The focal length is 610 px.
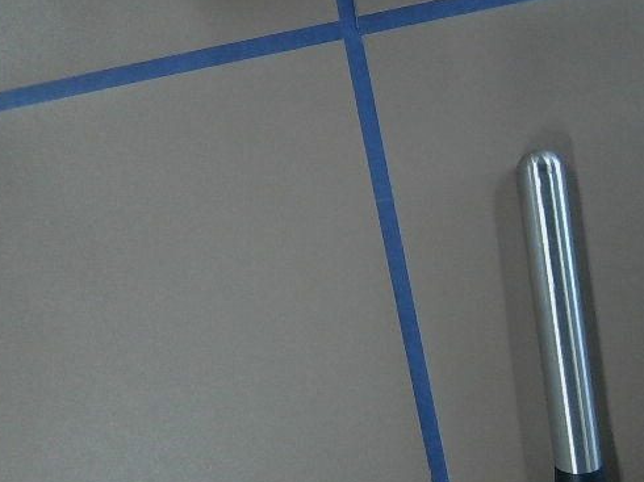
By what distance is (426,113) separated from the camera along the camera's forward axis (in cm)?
32.9

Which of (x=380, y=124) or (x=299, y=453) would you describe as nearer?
(x=380, y=124)

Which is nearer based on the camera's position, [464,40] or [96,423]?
[464,40]

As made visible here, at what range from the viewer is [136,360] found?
0.353m

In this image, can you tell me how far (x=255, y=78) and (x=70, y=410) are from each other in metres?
0.216

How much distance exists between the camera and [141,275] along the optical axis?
347 mm

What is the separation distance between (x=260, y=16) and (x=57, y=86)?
0.116 m

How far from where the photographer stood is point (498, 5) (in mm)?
321

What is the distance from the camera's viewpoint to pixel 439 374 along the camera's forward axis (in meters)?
0.342

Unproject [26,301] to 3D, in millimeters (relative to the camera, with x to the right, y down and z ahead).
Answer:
(-165, 34, 353)

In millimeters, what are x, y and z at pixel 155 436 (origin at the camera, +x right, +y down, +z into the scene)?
(-95, 113, 356)

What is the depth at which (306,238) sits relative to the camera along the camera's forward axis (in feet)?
1.114

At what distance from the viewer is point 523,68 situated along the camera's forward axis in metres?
0.323

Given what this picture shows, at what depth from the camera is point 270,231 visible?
340 millimetres

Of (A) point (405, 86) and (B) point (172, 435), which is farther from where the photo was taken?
(B) point (172, 435)

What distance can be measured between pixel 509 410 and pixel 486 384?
0.067 feet

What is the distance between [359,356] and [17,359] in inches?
7.64

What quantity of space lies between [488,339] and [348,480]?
0.115 metres

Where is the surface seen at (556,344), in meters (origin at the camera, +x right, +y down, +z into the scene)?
(0.125, 0.055, 0.319)

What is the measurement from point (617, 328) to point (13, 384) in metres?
0.343

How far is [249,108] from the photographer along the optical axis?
33.4 cm
